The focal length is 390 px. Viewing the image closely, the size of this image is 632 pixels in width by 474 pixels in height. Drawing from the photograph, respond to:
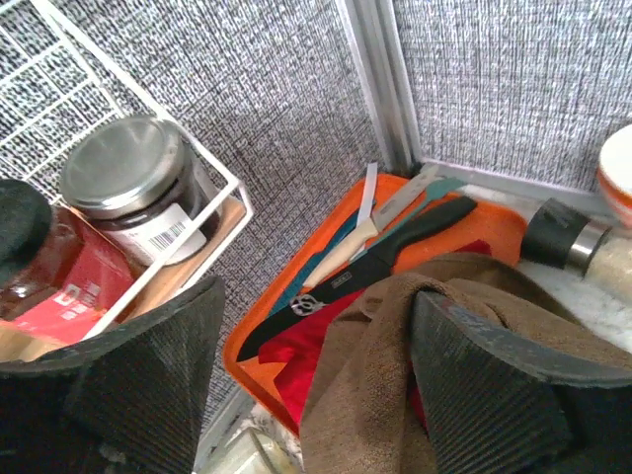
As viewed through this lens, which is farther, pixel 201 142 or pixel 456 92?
pixel 456 92

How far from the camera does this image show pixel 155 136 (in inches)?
7.97

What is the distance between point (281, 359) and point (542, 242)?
0.847 feet

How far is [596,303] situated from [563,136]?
182 mm

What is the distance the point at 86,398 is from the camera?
0.209 feet

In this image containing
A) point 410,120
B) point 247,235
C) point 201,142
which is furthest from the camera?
point 410,120

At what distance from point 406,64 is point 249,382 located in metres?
0.406

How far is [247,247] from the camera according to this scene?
0.417 m

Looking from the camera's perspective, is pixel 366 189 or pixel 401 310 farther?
pixel 366 189

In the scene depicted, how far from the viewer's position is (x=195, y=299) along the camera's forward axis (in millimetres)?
118

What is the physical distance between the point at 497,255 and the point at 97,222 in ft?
1.156

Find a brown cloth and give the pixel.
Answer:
(375,385)

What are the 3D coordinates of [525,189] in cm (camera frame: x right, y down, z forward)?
(24.6, -5.8, 45.0)

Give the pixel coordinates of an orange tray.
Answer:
(267, 374)

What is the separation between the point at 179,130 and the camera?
0.207 metres

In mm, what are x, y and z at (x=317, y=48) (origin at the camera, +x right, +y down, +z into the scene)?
(2, -193, 392)

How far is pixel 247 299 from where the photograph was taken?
44.0cm

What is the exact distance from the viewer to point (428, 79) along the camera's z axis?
46.0 centimetres

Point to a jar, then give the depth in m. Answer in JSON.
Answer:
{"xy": [133, 183], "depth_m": 0.189}

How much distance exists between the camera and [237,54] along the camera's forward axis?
1.096 feet
